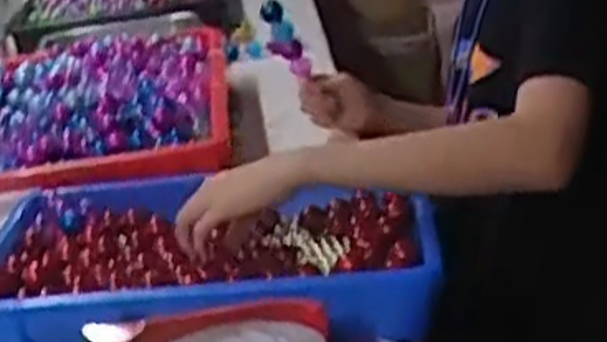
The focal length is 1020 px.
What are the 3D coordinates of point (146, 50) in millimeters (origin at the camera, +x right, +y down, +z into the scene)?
(-204, -157, 1326)

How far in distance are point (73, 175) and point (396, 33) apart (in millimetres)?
1632

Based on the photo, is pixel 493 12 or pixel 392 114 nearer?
pixel 493 12

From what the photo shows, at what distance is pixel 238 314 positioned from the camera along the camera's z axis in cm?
68.0

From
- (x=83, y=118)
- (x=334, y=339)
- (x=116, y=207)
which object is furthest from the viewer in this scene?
(x=83, y=118)

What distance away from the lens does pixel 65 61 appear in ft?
4.101

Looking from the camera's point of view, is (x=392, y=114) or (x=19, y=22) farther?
(x=19, y=22)

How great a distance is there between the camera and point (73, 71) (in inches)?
48.20

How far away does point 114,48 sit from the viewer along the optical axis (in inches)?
52.62

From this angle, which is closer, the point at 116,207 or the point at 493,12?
the point at 493,12

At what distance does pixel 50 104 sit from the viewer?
3.459ft

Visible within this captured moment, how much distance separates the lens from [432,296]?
706 millimetres

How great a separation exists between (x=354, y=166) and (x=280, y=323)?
0.177 meters

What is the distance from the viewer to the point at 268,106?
3.859 ft

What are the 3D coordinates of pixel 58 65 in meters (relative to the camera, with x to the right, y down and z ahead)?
(-0.304, -0.132, 1.263)

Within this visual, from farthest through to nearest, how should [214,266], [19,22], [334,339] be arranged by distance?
[19,22], [214,266], [334,339]

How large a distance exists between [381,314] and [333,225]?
0.582 feet

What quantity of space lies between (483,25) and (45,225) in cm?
40.7

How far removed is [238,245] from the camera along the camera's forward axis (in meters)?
0.839

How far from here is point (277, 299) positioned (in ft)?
2.255

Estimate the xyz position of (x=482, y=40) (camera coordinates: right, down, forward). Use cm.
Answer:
(14.4, -10.5, 83.8)

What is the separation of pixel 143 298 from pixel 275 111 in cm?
48.7

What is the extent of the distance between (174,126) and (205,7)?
0.794 meters
